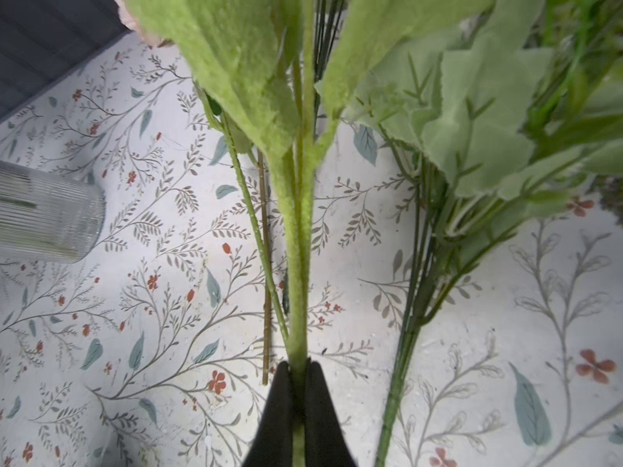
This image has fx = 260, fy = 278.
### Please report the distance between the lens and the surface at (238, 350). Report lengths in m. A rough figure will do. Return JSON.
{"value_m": 0.20}

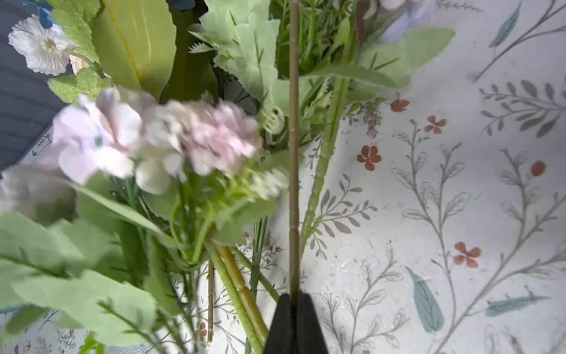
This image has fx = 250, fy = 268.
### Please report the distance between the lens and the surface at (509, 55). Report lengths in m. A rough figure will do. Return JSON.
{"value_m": 0.14}

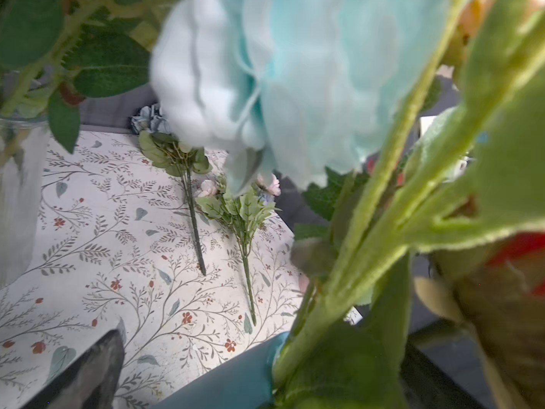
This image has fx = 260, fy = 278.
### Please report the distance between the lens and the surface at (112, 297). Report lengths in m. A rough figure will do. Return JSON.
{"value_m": 0.32}

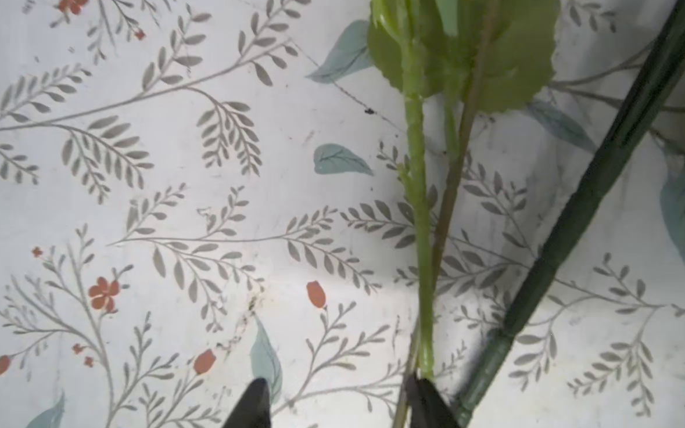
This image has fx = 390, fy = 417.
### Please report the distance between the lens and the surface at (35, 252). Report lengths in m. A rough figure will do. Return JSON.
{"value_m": 0.16}

